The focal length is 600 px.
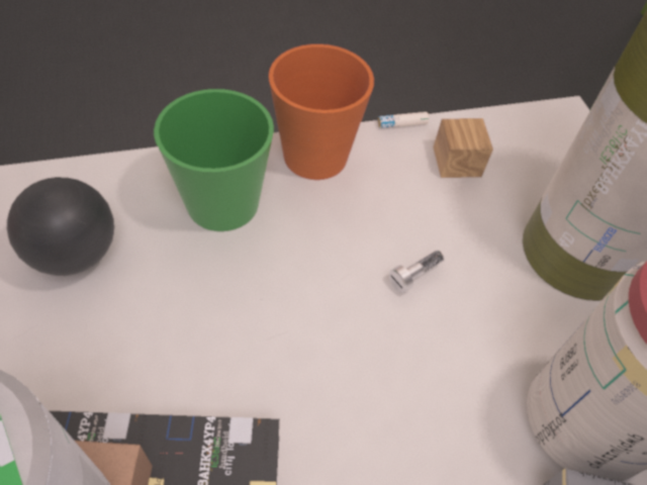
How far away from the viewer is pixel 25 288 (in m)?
0.41

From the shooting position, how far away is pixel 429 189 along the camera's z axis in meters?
0.49

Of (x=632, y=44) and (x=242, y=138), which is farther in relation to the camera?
(x=242, y=138)

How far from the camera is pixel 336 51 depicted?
45.8cm

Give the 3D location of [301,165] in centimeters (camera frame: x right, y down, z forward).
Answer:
(-1.7, -6.1, 47.4)

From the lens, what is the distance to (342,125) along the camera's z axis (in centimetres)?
43.2

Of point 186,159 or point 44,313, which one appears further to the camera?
point 186,159

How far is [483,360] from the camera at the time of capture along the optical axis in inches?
15.88

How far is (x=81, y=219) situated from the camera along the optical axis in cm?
38.0

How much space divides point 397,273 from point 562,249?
0.376 ft

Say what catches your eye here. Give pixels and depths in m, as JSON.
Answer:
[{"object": "bolt", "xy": [413, 271], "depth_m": 0.425}, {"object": "cup", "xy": [216, 143], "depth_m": 0.456}, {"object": "ball", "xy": [60, 226], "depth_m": 0.373}]

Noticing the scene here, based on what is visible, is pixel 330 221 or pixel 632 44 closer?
pixel 632 44

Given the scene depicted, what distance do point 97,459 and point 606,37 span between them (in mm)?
1808

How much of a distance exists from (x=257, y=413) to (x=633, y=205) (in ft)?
0.85

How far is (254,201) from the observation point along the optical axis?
43.9 cm

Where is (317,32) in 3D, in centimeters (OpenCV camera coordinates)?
(-1.5, -56.7, 161.9)

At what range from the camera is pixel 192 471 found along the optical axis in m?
0.32

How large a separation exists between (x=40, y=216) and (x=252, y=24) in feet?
4.51
